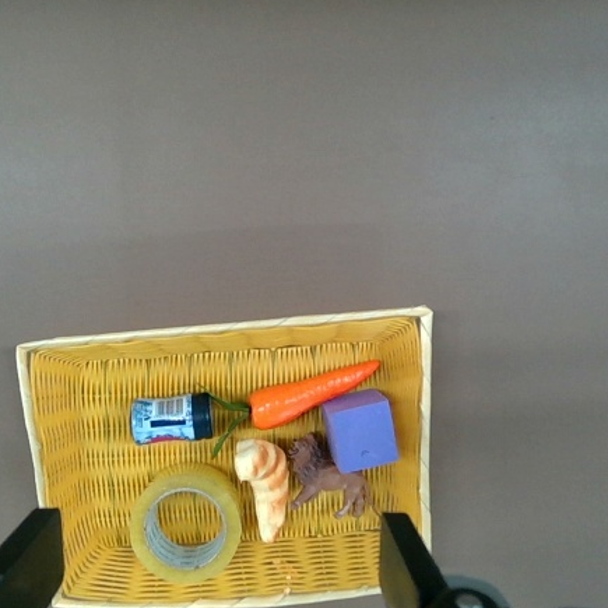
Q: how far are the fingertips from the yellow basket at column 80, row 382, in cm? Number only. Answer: 44
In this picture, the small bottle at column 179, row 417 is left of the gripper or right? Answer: left
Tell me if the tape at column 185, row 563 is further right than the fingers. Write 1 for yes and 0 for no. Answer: 0
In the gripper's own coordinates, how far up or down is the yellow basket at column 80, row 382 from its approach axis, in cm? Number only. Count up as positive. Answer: -4
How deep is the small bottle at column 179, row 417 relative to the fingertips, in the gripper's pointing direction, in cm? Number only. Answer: 36
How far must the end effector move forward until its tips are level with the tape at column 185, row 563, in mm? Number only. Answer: 361
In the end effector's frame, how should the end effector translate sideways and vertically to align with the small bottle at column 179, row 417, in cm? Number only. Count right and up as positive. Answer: [-7, -7]
